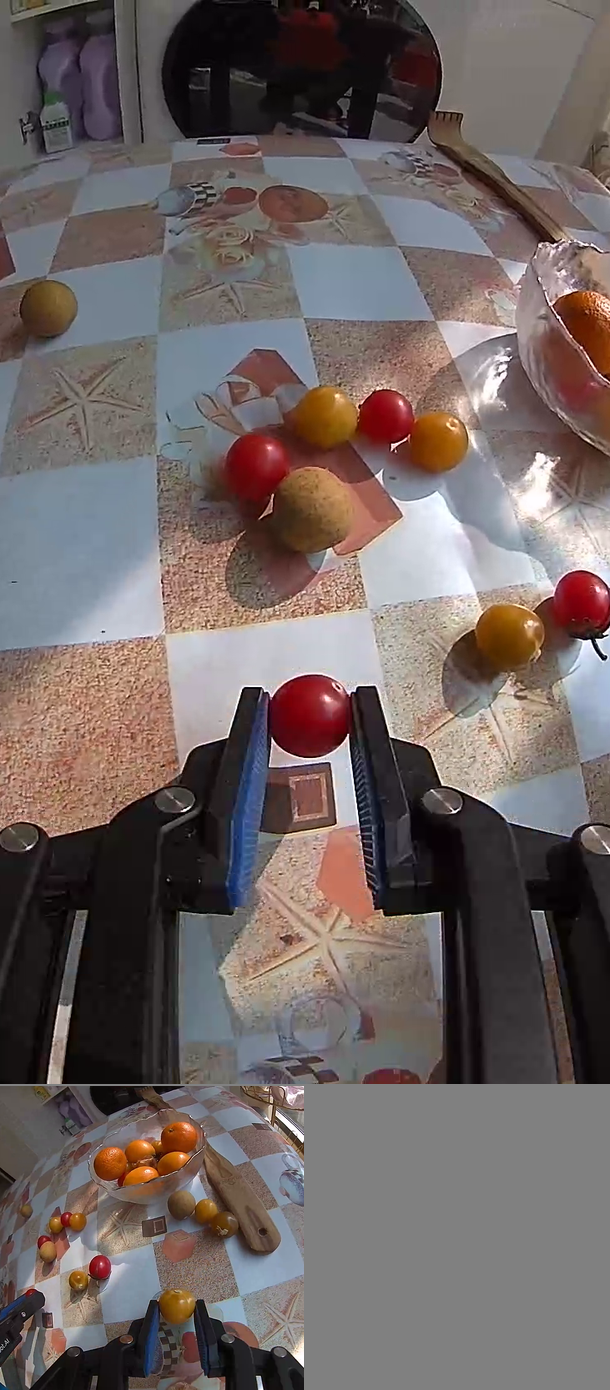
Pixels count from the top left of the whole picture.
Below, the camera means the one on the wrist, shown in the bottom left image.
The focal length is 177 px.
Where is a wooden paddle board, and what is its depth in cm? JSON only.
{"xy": [240, 1200], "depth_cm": 14.6}
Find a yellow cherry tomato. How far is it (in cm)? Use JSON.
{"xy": [176, 1305], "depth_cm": 11.0}
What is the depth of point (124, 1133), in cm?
17.1
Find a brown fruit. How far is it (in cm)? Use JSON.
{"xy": [181, 1204], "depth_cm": 14.4}
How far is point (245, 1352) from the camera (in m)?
0.066
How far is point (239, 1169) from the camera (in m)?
0.163
